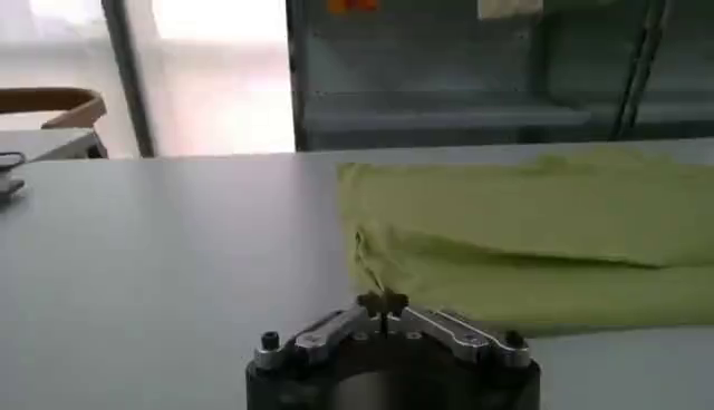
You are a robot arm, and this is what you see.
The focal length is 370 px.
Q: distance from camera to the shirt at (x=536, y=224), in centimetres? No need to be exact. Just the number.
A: 34
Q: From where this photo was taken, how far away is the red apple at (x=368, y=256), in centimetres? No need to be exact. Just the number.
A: Not in the image.
